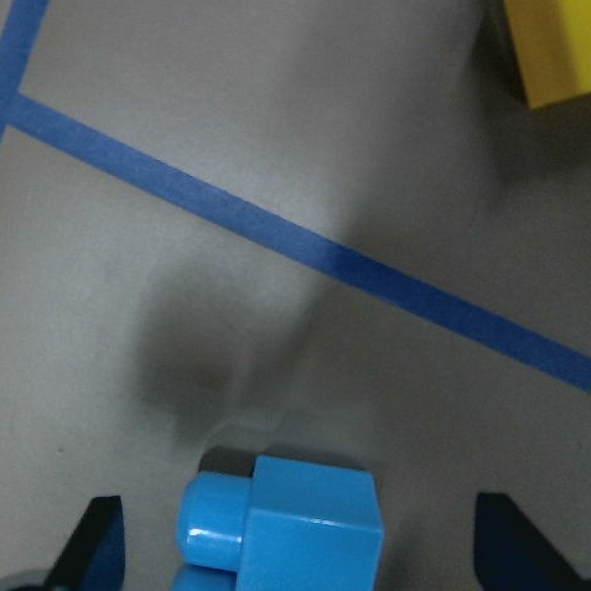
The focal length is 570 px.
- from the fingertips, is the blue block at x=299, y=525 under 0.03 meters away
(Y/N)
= Y.
